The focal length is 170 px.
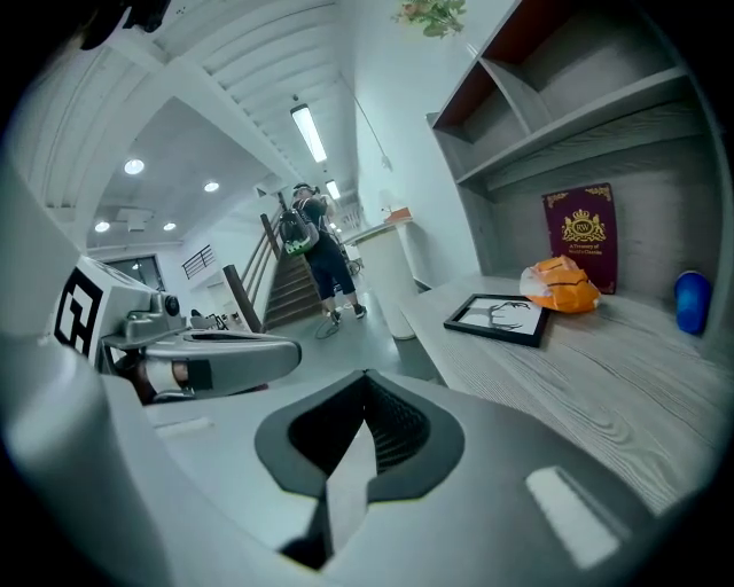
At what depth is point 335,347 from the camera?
1425 millimetres

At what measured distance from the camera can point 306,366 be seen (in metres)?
1.303

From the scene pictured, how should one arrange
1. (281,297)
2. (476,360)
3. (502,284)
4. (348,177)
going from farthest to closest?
(348,177)
(281,297)
(502,284)
(476,360)

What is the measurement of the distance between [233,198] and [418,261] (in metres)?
4.100

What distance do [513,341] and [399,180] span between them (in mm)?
1416

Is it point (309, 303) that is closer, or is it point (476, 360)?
point (476, 360)

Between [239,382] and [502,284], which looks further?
[502,284]

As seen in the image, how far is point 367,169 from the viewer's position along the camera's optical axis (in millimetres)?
2115

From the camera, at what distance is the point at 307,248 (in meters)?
1.557

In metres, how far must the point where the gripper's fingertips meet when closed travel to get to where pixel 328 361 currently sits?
1.283

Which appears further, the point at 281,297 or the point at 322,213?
the point at 281,297

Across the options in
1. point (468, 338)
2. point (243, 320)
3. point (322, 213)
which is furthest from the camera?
point (243, 320)

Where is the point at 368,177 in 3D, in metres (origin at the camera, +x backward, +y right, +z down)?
(-2.290, 0.028, -1.635)

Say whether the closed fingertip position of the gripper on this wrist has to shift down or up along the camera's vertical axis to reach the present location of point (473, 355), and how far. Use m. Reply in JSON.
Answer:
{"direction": "down", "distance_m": 0.063}

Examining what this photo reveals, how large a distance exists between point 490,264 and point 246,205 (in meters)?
4.521

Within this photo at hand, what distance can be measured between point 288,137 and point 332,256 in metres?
1.889

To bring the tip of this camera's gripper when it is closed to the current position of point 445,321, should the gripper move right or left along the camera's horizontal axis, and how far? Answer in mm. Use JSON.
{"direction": "right", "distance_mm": 187}

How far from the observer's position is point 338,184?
3691 millimetres

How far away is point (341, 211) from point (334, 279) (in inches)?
96.74

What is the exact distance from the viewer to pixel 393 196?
1481 mm

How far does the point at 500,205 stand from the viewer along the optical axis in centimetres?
46.4

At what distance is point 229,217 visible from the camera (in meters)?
2.791

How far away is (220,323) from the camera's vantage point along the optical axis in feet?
8.037

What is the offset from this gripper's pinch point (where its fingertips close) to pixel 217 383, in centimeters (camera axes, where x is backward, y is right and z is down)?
(2.6, -8.7, 0.7)

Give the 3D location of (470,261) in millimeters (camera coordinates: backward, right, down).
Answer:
(-800, 528, -135)

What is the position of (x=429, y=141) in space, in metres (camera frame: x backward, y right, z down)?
(-0.661, 0.302, -0.709)

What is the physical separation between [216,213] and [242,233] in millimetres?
918
